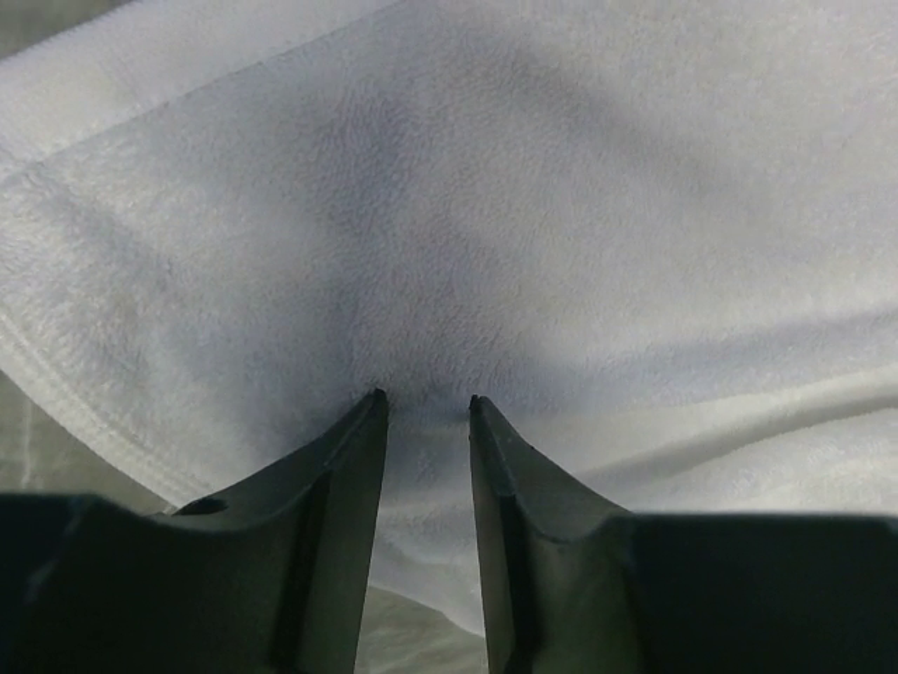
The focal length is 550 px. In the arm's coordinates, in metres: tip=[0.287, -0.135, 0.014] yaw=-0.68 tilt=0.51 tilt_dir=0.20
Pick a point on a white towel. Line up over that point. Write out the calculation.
White towel: at (604, 216)
Going straight down, the gripper lands at: (408, 374)
Gap right in the image ≈ 0.057 m
Gap up in the image ≈ 0.044 m
Image right, in the arm's axes = (cos(yaw), sin(yaw)) = (cos(-0.68), sin(-0.68)) = (0.778, -0.629)
Image up, in the arm's axes = (-sin(yaw), cos(yaw)) = (0.629, 0.778)
Move = gap right × image right + gap up × image up = 0.057 × (0.778, -0.629) + 0.044 × (0.629, 0.778) = (0.072, -0.002) m
Goal = tip + move = (0.287, -0.135) + (0.072, -0.002) = (0.359, -0.137) m
Length of the move = √(0.072² + (-0.002)²) = 0.072 m
Lined up before the move (within 0.02 m)? 0.072 ≥ 0.02, so no
